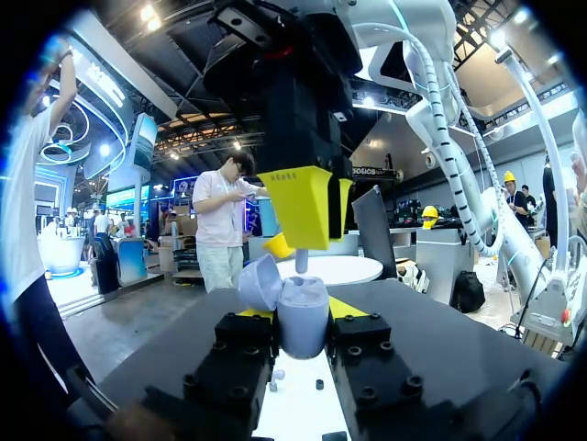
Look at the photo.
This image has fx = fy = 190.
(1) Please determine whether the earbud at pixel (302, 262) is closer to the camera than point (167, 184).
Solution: Yes.
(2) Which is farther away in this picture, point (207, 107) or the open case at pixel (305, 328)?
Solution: Point (207, 107).
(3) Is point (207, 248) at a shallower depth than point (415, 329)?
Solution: No.
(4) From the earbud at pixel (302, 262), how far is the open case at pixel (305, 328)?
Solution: 36 millimetres.
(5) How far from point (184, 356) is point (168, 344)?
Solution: 59 millimetres.
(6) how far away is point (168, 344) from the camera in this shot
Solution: 246 millimetres.
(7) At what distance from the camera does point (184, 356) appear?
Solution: 223 millimetres.
